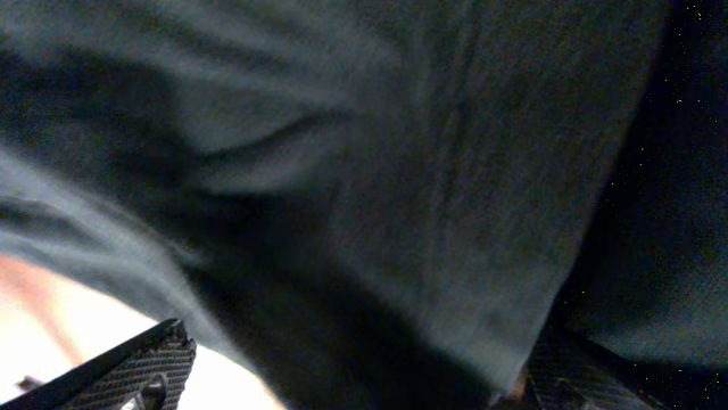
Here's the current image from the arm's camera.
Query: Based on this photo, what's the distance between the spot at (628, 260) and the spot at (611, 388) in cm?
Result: 2.7 centimetres
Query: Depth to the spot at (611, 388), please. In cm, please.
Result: 6.7 centimetres
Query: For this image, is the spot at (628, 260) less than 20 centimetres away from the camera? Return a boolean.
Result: True
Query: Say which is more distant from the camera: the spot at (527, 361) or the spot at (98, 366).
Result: The spot at (527, 361)
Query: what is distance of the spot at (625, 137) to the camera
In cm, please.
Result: 6.8 centimetres
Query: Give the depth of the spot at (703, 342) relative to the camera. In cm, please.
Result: 7.8 centimetres
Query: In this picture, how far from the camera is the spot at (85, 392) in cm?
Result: 6.0 centimetres
